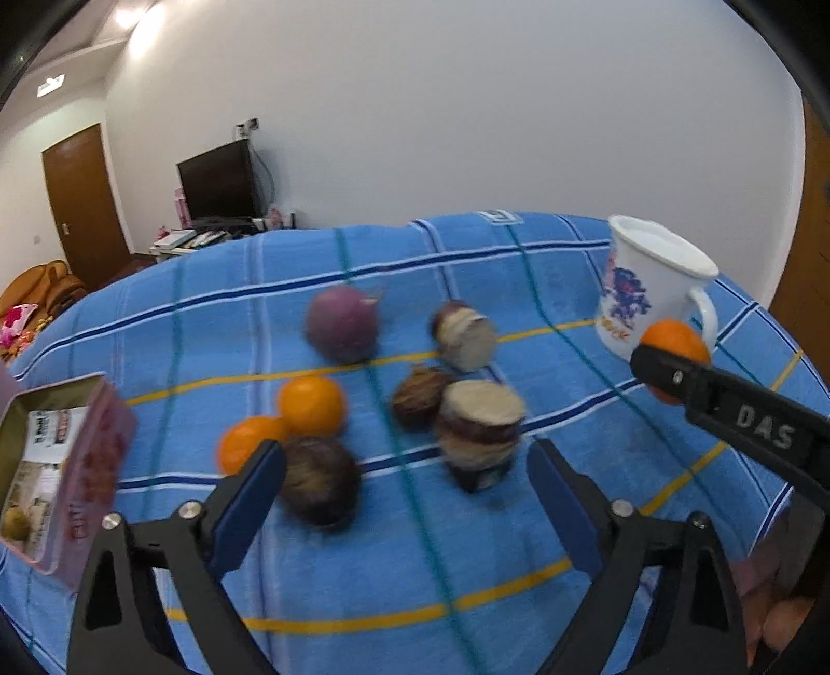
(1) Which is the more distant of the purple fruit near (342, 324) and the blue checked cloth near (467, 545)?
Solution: My answer is the purple fruit.
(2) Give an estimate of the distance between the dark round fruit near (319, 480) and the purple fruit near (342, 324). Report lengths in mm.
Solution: I'd say 98 millimetres.
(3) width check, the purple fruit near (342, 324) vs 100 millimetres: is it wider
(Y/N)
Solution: N
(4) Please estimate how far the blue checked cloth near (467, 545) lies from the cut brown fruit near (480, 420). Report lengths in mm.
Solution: Roughly 59 millimetres.
